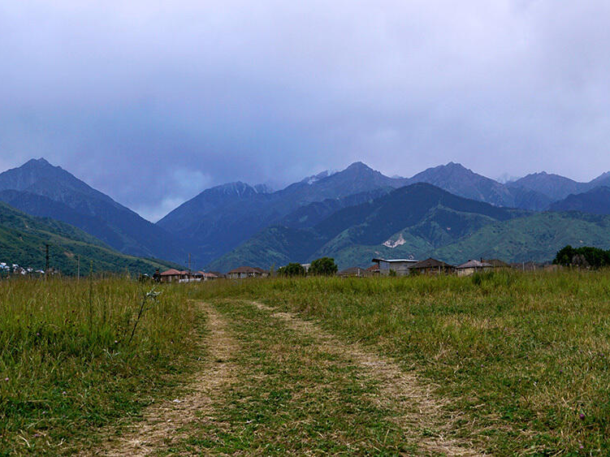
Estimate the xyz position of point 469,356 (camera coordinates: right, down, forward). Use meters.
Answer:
(2.70, 2.11, 7.74)

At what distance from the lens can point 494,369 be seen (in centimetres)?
682

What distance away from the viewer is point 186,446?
174 inches

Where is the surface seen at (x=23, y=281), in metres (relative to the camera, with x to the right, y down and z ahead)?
(-6.48, 1.22, 10.71)

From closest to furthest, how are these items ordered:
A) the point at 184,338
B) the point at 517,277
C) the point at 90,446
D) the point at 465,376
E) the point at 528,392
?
the point at 90,446
the point at 528,392
the point at 465,376
the point at 184,338
the point at 517,277

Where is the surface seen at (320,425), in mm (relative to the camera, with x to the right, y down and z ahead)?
(161, 2075, 4931)

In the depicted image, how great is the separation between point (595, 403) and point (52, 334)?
7551 millimetres

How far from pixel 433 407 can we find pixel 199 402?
2.87m

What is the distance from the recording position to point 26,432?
4.54 metres

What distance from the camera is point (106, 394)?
5911mm

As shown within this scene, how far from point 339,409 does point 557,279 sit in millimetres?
14426

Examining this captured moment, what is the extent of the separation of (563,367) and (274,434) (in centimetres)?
423

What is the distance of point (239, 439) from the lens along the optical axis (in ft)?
14.9

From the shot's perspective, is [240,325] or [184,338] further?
[240,325]

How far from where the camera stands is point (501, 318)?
10.9 m

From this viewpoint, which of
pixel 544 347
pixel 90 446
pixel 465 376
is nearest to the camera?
pixel 90 446

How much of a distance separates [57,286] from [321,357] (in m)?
6.66

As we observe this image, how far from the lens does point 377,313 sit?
12.4 metres

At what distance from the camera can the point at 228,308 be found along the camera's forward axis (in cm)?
1876

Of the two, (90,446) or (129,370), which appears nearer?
(90,446)

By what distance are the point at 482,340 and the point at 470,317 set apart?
276 centimetres

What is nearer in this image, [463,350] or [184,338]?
[463,350]

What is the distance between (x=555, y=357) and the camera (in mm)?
7127
